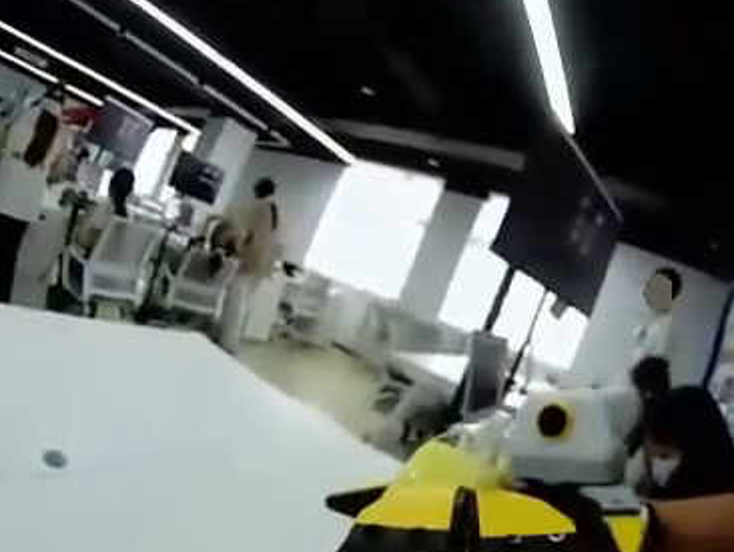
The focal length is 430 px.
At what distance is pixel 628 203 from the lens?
354.7cm

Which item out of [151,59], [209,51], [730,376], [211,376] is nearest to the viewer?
[211,376]

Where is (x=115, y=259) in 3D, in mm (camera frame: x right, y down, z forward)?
(-1626, -110, 2362)

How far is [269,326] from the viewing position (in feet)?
14.78

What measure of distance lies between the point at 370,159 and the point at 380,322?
2.34 m

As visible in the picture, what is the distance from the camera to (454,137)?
4341 mm

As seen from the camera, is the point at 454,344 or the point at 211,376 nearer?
the point at 211,376

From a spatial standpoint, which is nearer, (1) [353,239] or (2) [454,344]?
(2) [454,344]

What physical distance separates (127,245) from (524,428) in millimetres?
2758

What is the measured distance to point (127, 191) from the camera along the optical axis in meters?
2.52

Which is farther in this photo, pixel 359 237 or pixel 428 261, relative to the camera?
pixel 359 237

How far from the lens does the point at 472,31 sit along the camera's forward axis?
2.54 metres

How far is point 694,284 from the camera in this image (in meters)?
3.49

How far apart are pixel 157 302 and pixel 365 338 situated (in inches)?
98.82

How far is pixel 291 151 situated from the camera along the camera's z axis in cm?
658.3

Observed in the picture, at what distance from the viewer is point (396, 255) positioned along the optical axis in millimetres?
5373

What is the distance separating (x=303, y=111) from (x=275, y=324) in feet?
8.14

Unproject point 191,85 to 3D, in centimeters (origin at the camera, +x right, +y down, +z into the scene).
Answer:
(-267.6, -267.6, 534.0)

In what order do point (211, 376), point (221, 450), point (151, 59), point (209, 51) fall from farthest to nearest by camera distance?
1. point (151, 59)
2. point (209, 51)
3. point (211, 376)
4. point (221, 450)

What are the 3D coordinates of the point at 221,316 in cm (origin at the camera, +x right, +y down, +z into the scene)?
(-135.8, 35.2, 376.1)

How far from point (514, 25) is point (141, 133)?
2903 millimetres

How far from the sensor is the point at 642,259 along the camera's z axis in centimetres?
394.3

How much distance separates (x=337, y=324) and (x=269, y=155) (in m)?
3.32
